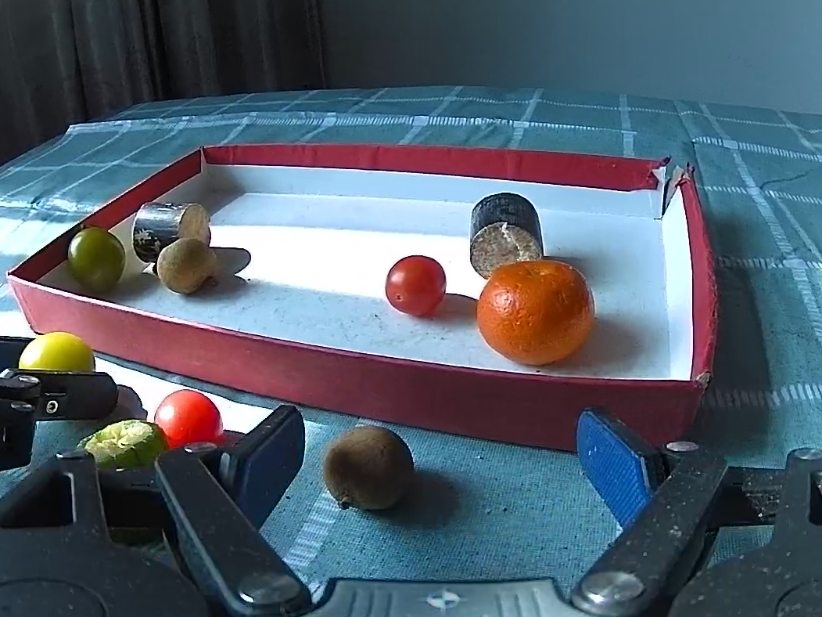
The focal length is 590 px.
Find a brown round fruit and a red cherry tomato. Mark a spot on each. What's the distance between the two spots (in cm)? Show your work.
Brown round fruit: at (367, 466), depth ≈ 16.1 cm
Red cherry tomato: at (415, 282), depth ≈ 24.8 cm
Difference across the image ≈ 5.3 cm
Depth difference = 24.8 − 16.1 = 8.7 cm
Distance = √(difference across the image² + depth difference²) = √(5.3² + 8.7²) = 10.2 cm
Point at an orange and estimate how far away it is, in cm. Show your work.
Pixel: (536, 310)
Opposite edges: (477, 320), (594, 305)
Apparent span = √((594 − 477)² + (320 − 305)²) = 118 px
Actual span ≈ 4.4 cm
Depth = focal length × actual span / apparent span = 590 × 4.4 / 118 = 22.0 cm
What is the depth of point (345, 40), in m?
1.319
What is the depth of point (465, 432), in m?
0.189
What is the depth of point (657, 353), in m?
0.223
